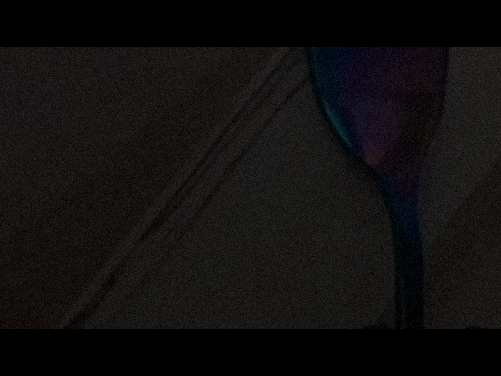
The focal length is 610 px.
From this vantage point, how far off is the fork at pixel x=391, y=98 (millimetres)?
93 mm.
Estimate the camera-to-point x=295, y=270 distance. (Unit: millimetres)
96 mm.
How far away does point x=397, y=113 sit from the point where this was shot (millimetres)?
94 mm.
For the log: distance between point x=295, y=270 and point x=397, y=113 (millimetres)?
29 mm.
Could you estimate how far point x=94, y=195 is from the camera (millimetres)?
84 mm.
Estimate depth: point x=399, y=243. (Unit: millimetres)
100 mm.
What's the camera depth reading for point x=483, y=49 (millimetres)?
98 mm.
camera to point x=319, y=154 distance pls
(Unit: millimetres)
92 mm.
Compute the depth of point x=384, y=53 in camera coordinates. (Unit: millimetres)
92 mm.
